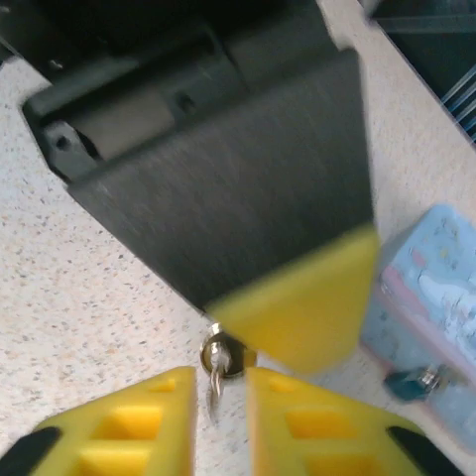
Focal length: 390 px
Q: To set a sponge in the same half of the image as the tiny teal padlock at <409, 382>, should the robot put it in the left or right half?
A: Right
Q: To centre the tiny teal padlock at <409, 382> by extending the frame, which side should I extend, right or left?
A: Right
